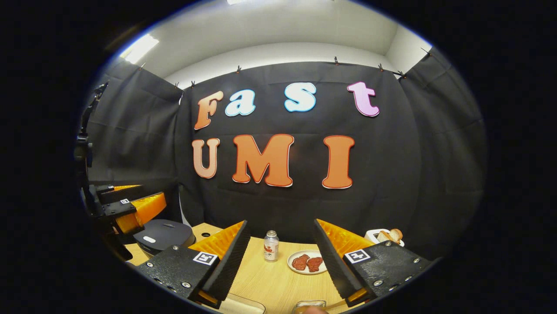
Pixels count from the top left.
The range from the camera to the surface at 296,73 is 0.746 m.
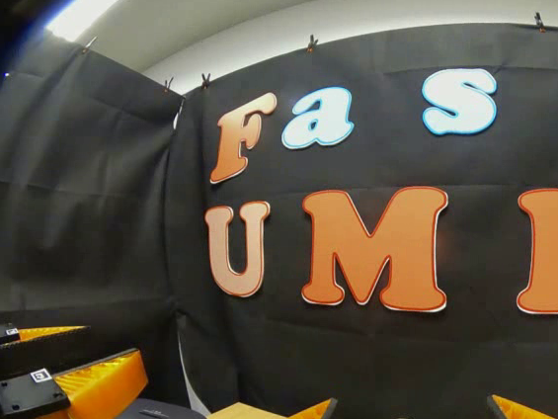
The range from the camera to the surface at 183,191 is 1.103 m.
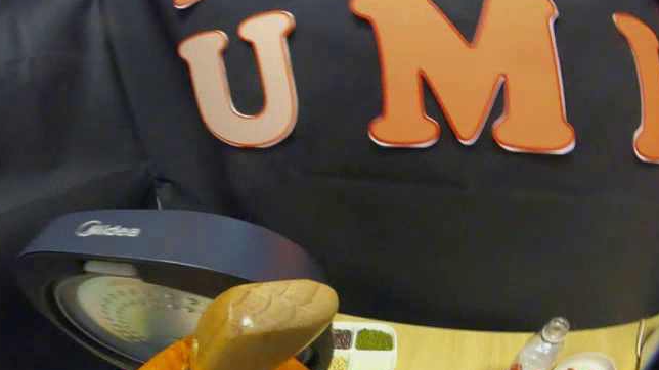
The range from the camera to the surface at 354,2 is 0.482 m.
